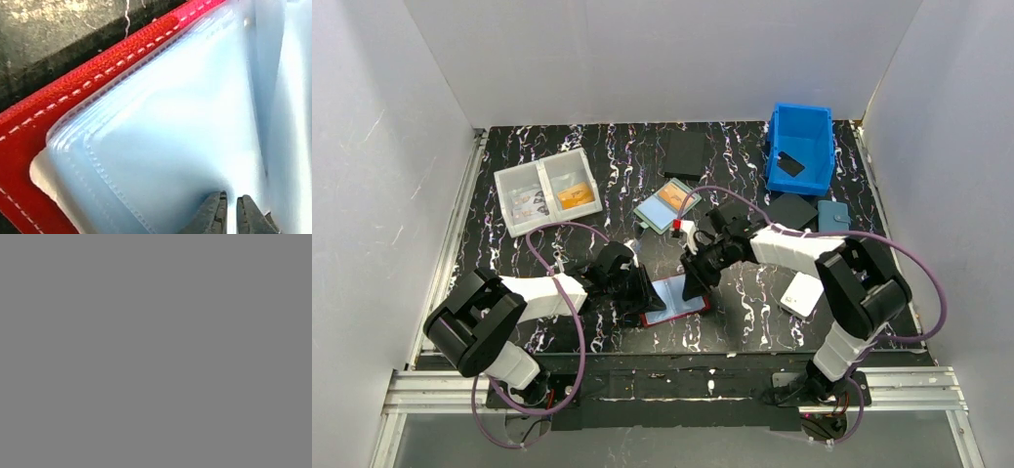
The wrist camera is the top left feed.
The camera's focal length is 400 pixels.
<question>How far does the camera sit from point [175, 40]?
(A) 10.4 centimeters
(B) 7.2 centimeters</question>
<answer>A</answer>
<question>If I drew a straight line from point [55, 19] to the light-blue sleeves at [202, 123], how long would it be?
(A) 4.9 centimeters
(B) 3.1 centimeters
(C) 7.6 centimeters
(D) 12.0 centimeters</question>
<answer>A</answer>
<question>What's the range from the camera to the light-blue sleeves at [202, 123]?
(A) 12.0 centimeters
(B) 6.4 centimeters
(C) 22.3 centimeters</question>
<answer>A</answer>
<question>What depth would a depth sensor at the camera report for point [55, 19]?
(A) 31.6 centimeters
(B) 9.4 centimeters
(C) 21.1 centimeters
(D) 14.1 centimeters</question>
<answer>B</answer>
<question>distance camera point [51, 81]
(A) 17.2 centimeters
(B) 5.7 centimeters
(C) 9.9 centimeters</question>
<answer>C</answer>
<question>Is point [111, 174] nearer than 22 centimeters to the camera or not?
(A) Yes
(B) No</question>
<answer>A</answer>
